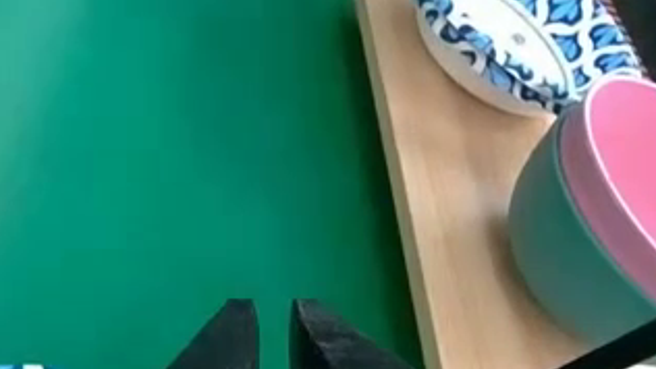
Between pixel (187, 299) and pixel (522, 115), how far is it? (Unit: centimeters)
27.9 cm.
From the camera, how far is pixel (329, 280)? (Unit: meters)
0.387 m.
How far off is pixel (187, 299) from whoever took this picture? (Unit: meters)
0.334 m.
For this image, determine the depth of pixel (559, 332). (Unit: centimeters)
38.2 cm.
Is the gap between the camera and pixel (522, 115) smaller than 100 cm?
Yes.
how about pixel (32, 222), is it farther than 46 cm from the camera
No.
